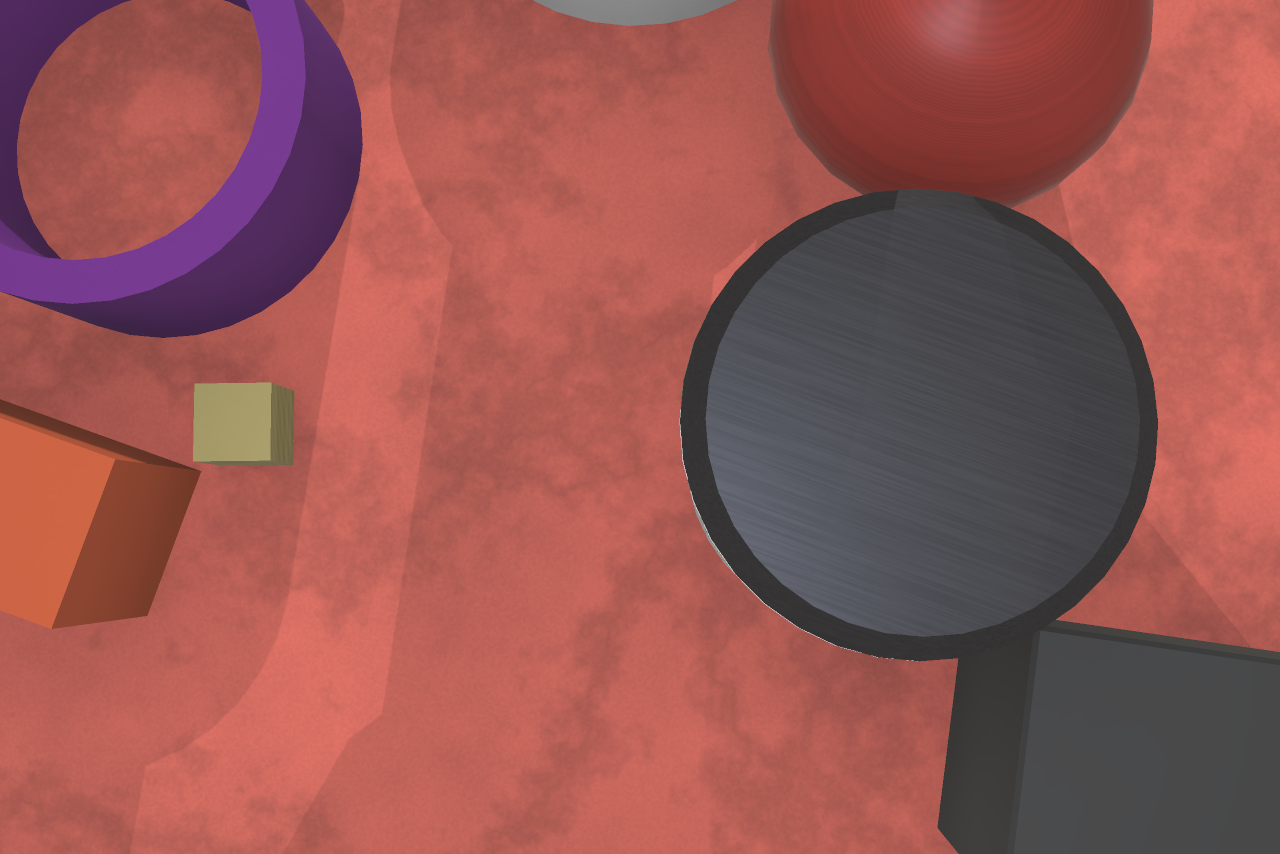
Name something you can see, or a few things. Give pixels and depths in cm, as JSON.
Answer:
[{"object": "block", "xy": [243, 424], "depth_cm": 31.0}]

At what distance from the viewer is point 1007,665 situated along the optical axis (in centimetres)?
26.6

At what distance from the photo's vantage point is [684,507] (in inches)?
12.67

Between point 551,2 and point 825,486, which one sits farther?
point 551,2

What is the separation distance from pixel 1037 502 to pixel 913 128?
0.090 meters

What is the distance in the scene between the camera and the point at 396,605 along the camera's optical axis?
0.323 metres

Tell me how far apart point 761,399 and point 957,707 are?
12.8 centimetres

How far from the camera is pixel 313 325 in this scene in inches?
12.97

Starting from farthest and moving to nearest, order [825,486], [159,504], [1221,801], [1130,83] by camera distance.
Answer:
1. [159,504]
2. [1130,83]
3. [1221,801]
4. [825,486]

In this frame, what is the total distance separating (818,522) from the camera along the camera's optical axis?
0.211 m

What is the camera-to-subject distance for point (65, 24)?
0.333 metres

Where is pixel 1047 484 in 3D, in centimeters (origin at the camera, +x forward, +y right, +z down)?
(21.0, 6.2, 0.9)

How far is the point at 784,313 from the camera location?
0.701ft

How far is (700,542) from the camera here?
321 mm

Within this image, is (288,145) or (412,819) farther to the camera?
(412,819)

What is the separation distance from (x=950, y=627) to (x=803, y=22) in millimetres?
129

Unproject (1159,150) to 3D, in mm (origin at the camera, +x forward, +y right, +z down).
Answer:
(324, 122, -65)

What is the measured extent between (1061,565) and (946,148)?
0.095 m
